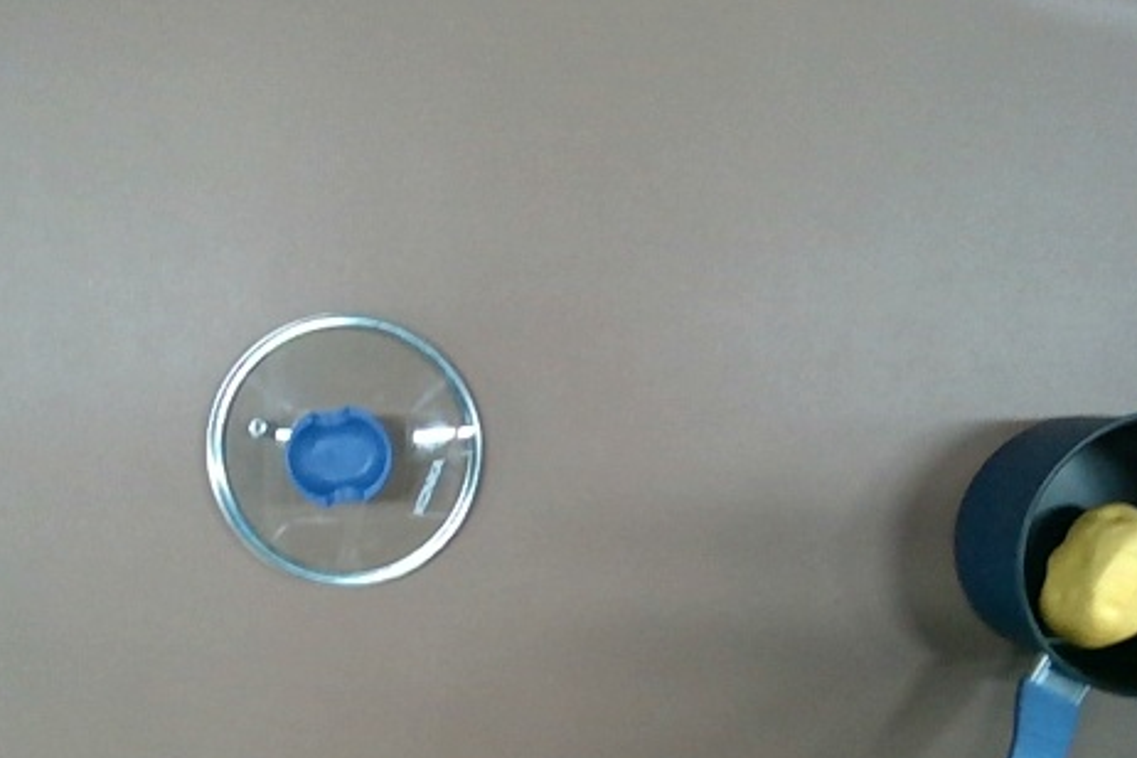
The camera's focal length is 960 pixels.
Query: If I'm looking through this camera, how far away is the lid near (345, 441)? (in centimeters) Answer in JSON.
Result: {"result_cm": 55.8}
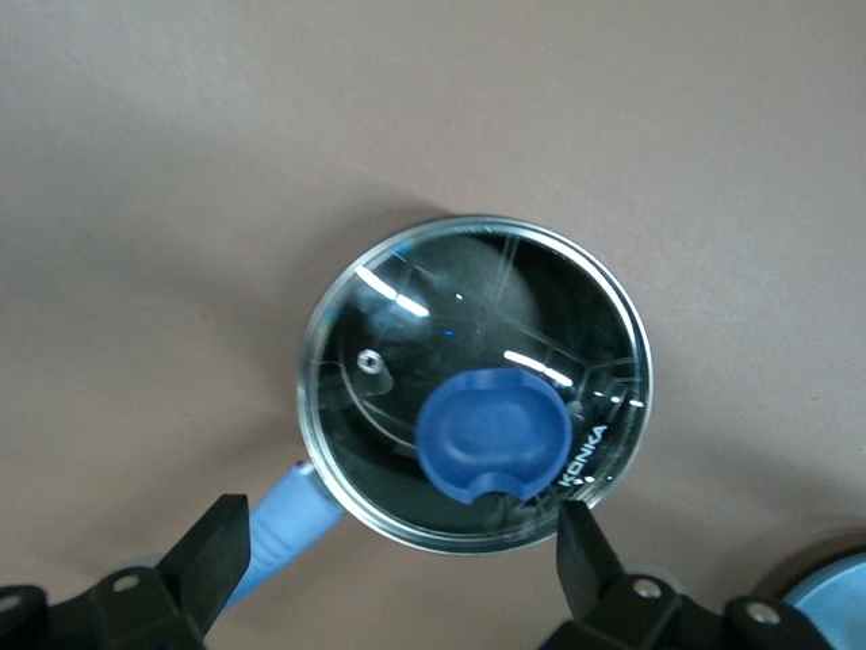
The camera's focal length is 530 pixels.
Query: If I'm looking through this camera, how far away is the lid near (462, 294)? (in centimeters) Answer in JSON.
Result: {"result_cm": 30.2}
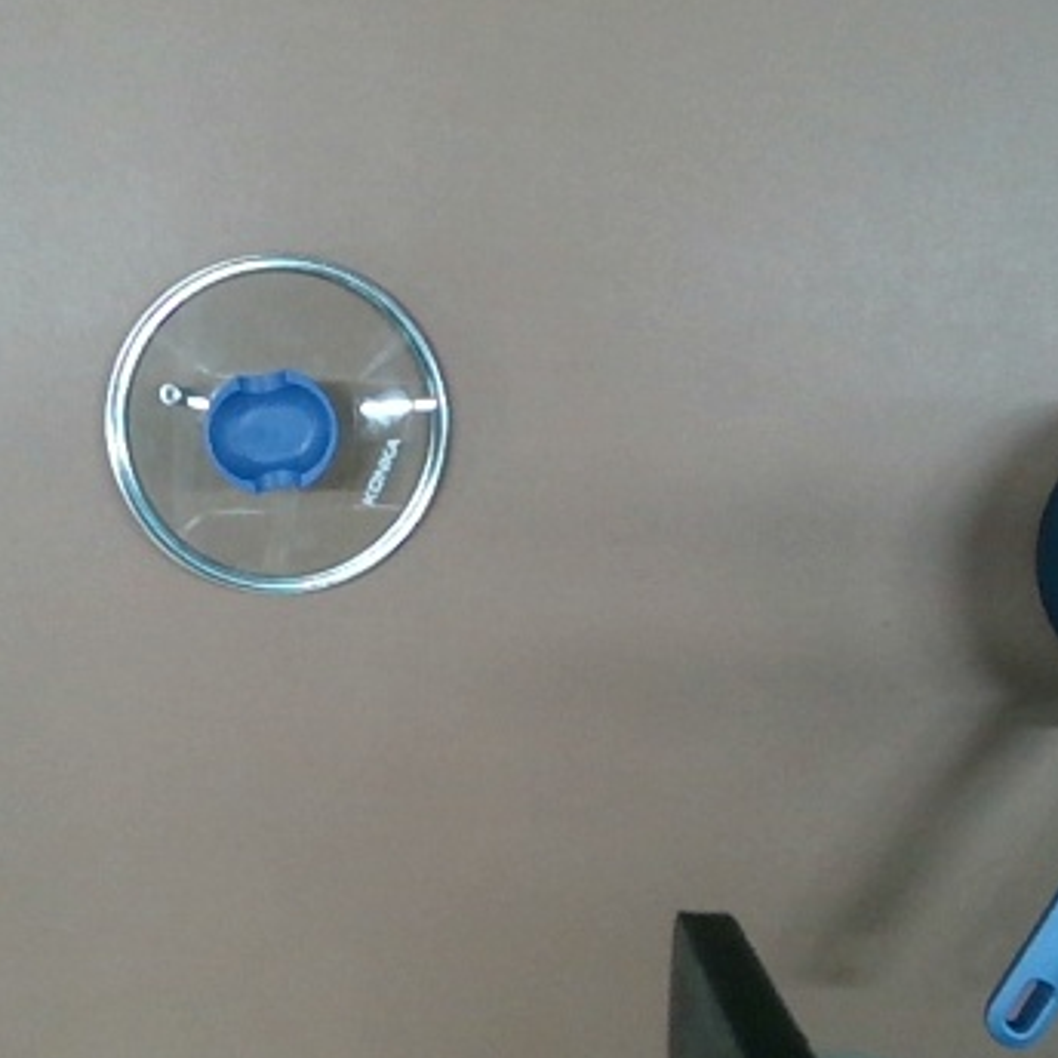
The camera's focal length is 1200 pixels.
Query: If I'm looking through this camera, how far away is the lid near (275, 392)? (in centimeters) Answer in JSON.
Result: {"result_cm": 56.0}
